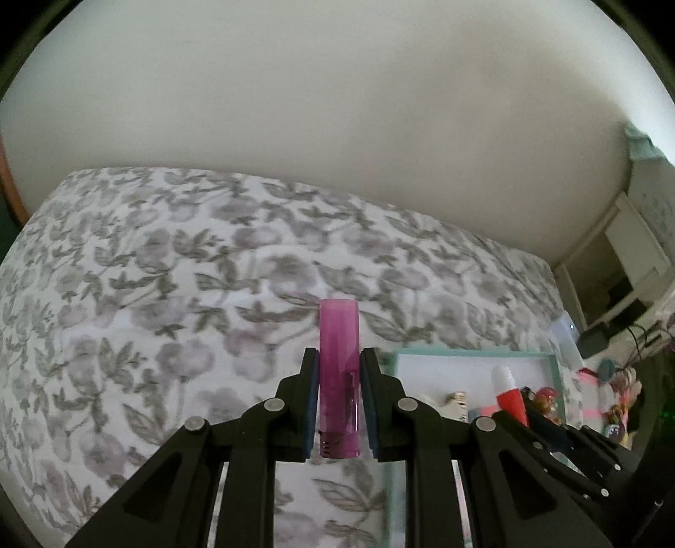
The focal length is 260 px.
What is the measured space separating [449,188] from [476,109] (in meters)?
0.167

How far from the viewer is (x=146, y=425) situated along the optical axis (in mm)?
186

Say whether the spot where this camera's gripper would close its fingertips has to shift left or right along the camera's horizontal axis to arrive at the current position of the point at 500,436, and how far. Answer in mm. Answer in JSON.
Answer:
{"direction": "right", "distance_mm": 50}

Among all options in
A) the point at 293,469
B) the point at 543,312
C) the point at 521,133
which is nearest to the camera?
the point at 293,469

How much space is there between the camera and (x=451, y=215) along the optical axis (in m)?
0.474

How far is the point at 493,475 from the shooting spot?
0.046 metres

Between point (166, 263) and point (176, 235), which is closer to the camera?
point (166, 263)

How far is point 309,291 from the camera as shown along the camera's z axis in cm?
30.7

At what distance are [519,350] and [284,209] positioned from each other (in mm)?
428

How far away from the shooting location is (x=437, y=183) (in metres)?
0.428

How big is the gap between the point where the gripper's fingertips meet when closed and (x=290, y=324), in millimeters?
162

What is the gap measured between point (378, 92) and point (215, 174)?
1.039ft

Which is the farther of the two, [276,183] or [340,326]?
[276,183]

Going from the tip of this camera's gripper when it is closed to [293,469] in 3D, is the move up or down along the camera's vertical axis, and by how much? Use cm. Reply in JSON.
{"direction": "down", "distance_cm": 13.6}

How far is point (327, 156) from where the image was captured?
1.349 ft

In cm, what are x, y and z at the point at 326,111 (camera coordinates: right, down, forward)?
(-1.6, -28.9, 35.1)

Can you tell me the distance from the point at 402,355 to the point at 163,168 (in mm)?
547

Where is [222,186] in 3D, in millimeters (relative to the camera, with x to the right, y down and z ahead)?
(-194, -176, 388)

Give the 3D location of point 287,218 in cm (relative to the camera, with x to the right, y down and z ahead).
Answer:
(-7.2, -10.5, 37.0)

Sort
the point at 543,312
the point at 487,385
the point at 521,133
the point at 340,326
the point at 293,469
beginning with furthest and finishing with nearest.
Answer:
the point at 543,312
the point at 521,133
the point at 487,385
the point at 293,469
the point at 340,326

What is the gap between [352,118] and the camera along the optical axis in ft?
1.171

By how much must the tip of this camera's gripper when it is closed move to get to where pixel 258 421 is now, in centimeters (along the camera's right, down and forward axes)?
(-2.4, 0.6, -5.9)

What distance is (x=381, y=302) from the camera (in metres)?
0.320

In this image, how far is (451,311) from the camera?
12.81 inches

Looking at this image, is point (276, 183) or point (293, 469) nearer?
point (293, 469)

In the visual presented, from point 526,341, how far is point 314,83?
53.2 centimetres

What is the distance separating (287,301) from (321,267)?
0.058 meters
